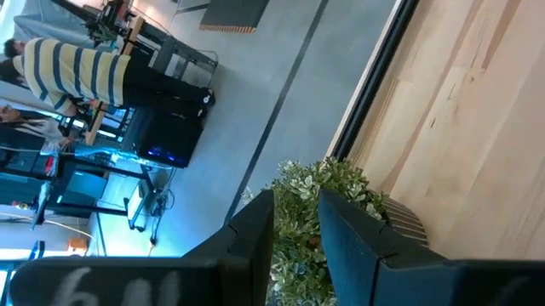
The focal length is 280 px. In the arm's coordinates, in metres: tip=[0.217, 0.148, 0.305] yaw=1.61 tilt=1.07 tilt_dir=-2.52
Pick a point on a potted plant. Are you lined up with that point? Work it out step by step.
Potted plant: pixel (301, 285)
Where the gripper would land if it went straight down: (485, 261)
Error right in the image ~ -0.089 m
Error up in the image ~ -0.026 m
Image right, in the arm's axes = (cos(yaw), sin(yaw)) = (cos(1.61), sin(1.61)) = (-0.039, 0.999)
Image up, in the arm's axes = (-sin(yaw), cos(yaw)) = (-0.999, -0.039)
Move = error right * image right + error up * image up = -0.089 * (-0.039, 0.999) + (-0.026) * (-0.999, -0.039) = (0.029, -0.088) m
Target = tip + move = (0.217, 0.148) + (0.029, -0.088) = (0.246, 0.060) m
Distance to move = sqrt(0.029**2 + (-0.088)**2) = 0.093 m
Lined up (within 0.02 m)? 0.093 >= 0.02, so no
